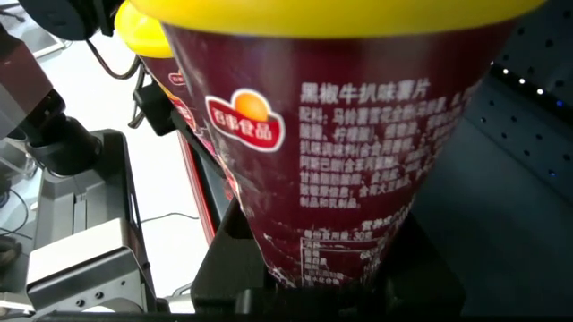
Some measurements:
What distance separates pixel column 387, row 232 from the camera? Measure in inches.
2.5in

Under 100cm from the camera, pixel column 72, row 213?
yes

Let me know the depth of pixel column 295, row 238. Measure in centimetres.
6.3cm

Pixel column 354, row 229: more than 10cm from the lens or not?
no

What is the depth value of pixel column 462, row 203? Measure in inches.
10.4in

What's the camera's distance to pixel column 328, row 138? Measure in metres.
0.044m

